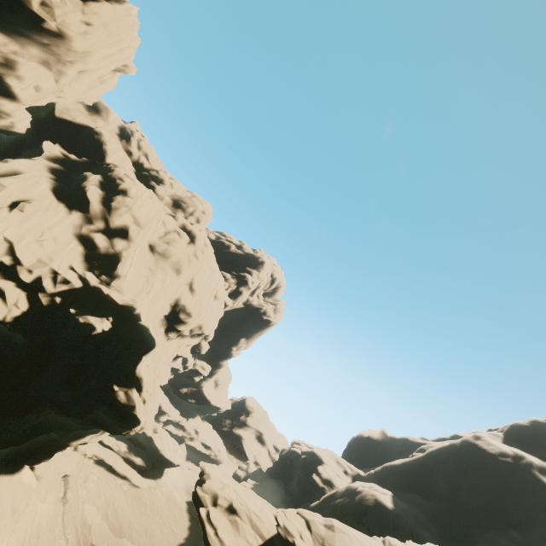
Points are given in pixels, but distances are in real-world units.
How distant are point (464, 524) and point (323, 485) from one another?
19.2m

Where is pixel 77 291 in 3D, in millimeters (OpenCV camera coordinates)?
(-13985, 1310, 19500)

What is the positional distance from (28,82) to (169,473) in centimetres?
5958

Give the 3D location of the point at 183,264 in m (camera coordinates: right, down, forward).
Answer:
(-9.84, -0.99, 30.14)

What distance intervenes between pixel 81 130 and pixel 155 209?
1572 centimetres

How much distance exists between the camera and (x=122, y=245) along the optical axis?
25469mm

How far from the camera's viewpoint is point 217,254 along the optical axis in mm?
54094

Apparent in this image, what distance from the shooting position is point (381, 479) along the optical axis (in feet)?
152

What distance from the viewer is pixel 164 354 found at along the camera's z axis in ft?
96.2

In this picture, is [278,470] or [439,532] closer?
[439,532]

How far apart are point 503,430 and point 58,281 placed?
71.1 m

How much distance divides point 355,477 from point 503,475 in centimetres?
2352

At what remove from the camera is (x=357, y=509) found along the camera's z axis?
36438mm

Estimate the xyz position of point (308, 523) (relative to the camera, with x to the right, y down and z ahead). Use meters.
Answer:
(2.48, 17.51, 19.09)

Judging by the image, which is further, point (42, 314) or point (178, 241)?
point (178, 241)

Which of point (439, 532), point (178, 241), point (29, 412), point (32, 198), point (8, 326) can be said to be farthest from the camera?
point (439, 532)

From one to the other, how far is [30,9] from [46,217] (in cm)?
1457

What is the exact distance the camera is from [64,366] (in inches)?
687

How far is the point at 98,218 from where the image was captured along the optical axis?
1011 inches

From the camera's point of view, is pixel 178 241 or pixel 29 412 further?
pixel 178 241

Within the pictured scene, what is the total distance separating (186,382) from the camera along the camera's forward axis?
67.2m

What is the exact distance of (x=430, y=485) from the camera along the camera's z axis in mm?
43594

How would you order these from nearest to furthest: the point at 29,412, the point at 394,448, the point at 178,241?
the point at 29,412 < the point at 178,241 < the point at 394,448
